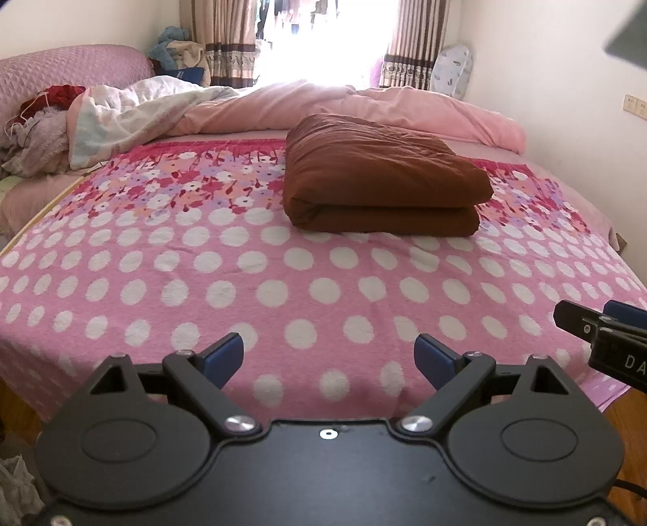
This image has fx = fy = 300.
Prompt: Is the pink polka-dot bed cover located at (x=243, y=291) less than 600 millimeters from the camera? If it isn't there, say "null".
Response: Yes.

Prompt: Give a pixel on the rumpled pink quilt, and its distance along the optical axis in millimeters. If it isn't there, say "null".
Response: (x=364, y=109), 964 millimeters

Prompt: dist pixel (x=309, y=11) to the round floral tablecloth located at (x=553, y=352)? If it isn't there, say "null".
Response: null

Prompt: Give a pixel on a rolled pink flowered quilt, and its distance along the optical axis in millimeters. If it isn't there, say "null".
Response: null

